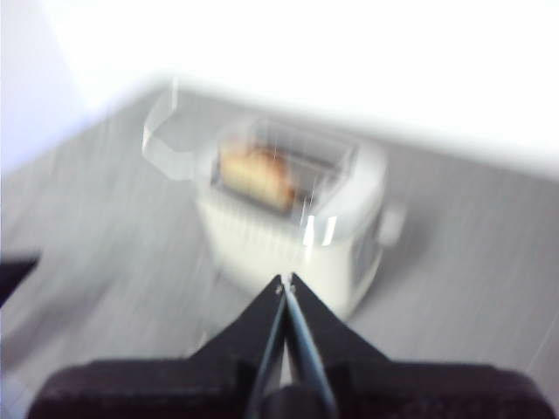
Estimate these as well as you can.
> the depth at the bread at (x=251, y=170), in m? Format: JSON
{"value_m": 0.49}
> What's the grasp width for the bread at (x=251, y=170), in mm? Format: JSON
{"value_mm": 59}
